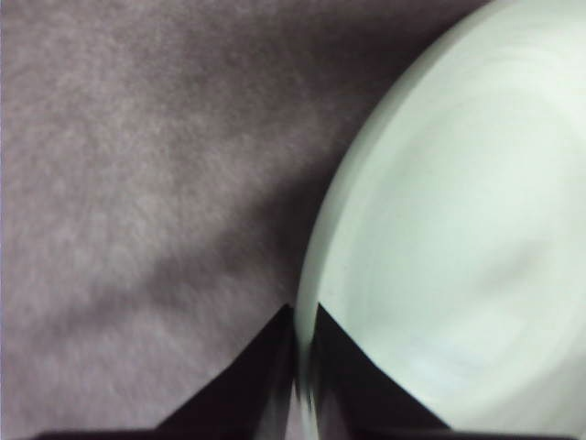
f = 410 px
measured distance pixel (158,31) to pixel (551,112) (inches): 5.5
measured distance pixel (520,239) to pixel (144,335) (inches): 5.8
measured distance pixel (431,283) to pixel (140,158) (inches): 4.3
